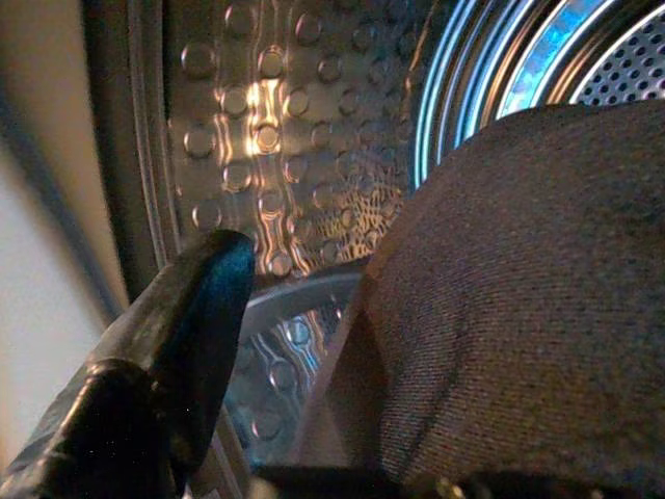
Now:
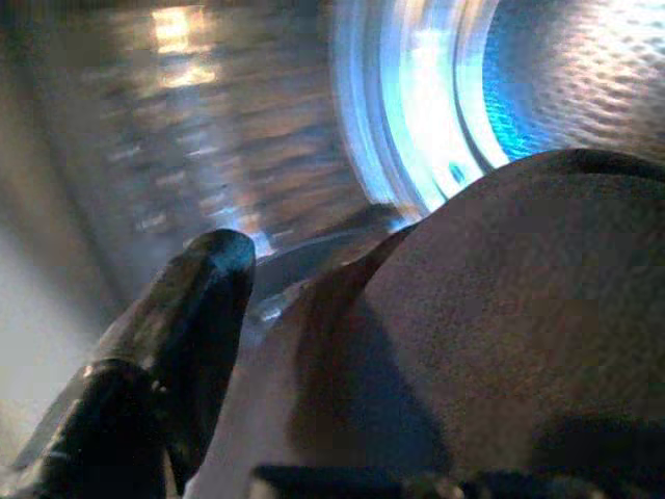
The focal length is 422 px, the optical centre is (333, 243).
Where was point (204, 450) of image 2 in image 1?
on the gripper
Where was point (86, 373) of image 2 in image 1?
on the gripper
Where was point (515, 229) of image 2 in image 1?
on the gripper
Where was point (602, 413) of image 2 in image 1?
on the gripper
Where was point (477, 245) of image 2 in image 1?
on the gripper
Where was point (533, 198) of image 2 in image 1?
on the gripper
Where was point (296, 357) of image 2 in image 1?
on the gripper
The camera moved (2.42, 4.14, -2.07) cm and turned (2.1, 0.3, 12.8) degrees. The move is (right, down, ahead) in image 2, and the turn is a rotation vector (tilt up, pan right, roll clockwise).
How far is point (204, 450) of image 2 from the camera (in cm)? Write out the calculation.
Match in image 1: it moves with the camera, so can't triangulate
Depth by eye ≈ 7.1 cm
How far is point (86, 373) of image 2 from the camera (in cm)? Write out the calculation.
Match in image 1: it moves with the camera, so can't triangulate
Depth by eye ≈ 5.8 cm
